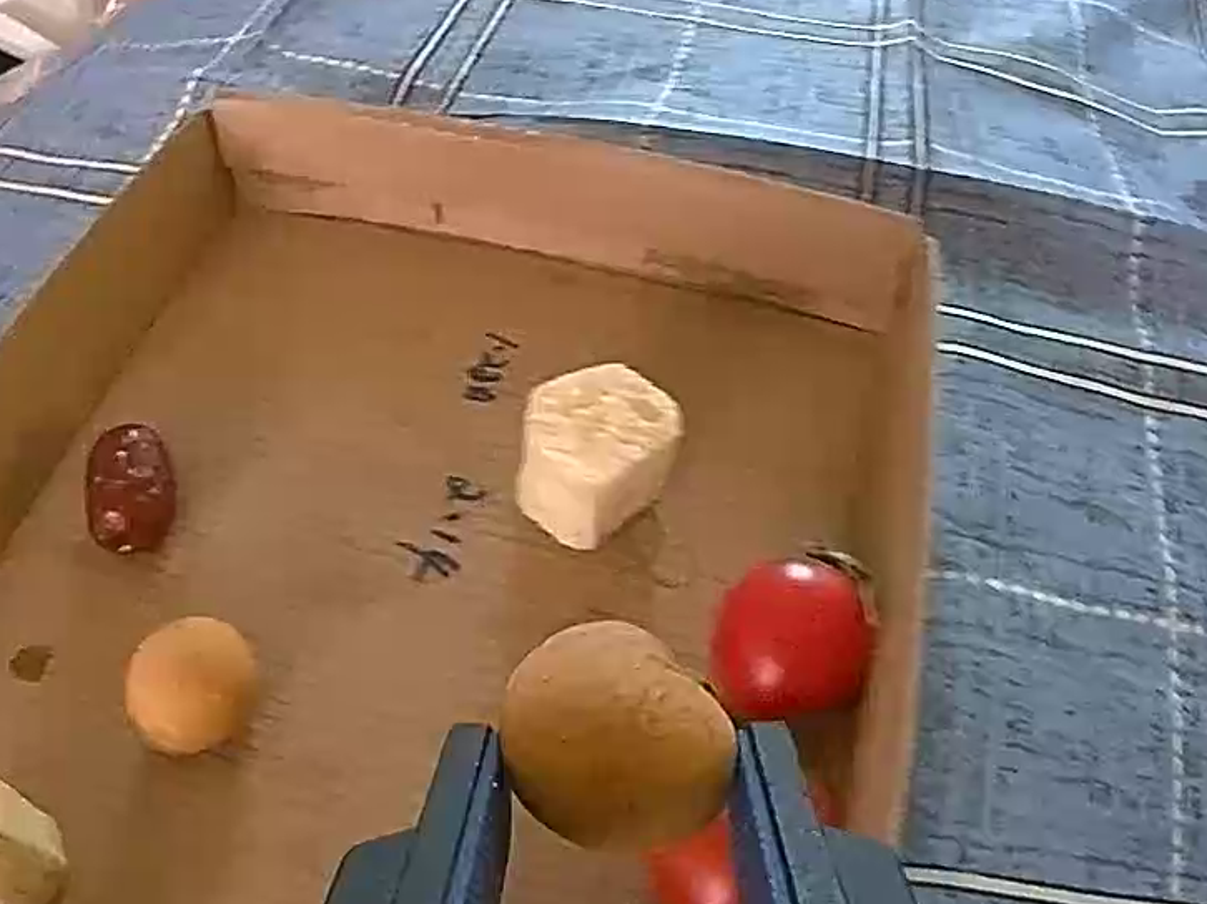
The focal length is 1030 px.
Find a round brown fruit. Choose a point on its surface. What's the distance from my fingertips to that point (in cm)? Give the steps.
Where the fingertips would meet: at (612, 757), depth ≈ 13.1 cm
Round brown fruit: at (614, 738), depth ≈ 10.9 cm
Forward = object depth − fingertip depth = 10.9 − 13.1 = -2.2 cm
Right of the fingertips ≈ 0.0 cm
Down from the fingertips ≈ -0.8 cm
Total distance = √(forward² + right² + down²) = √((-2.2)² + 0.0² + (-0.8)²) = 2.3 cm
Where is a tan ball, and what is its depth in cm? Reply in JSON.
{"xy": [188, 693], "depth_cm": 17.8}
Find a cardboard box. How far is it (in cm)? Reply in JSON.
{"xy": [328, 296], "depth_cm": 26.5}
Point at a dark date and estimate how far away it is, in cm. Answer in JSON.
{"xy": [125, 476], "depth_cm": 21.2}
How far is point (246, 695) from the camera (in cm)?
18.7
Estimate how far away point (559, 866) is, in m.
0.183
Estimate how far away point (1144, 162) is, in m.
0.323
